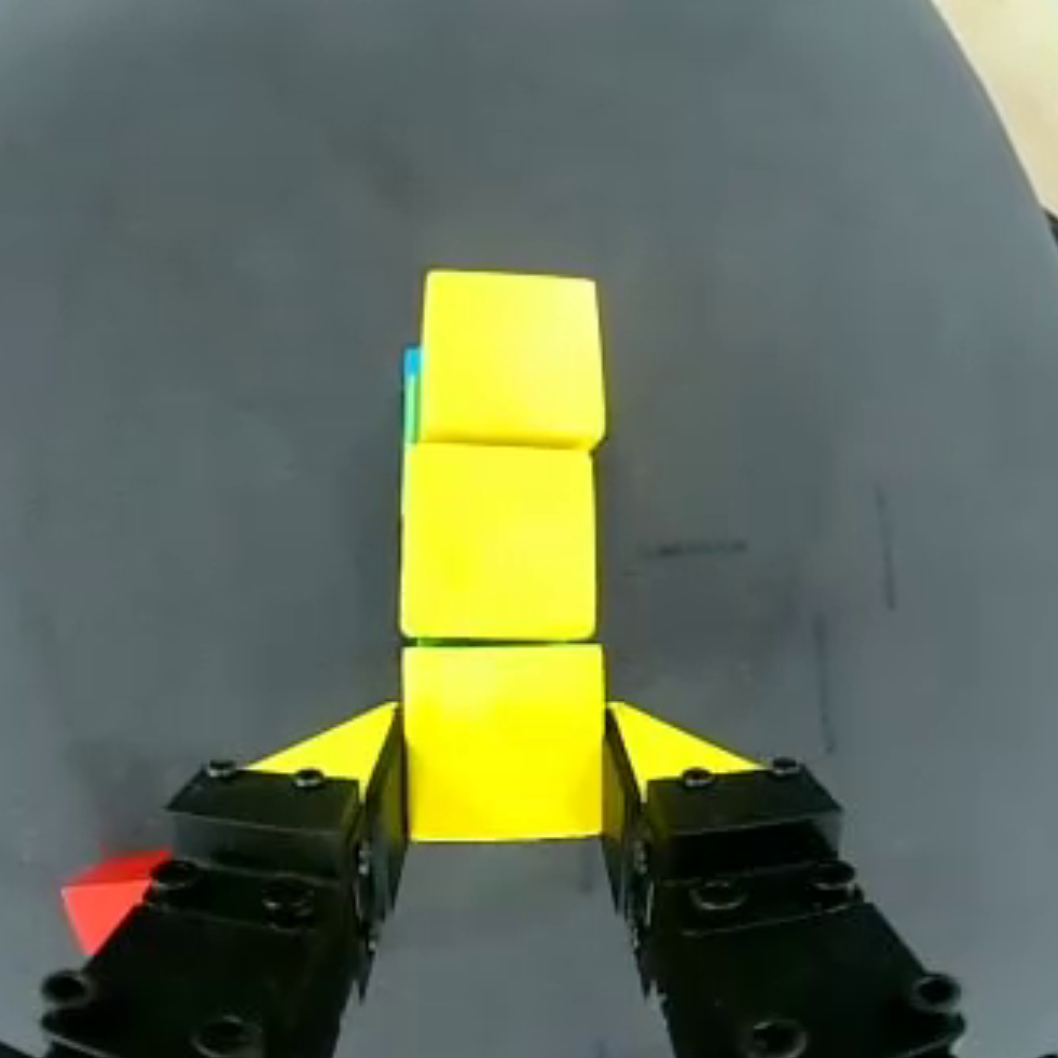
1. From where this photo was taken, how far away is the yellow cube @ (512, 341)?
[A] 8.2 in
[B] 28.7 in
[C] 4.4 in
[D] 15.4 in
[C]
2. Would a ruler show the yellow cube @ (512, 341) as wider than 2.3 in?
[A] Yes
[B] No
[B]
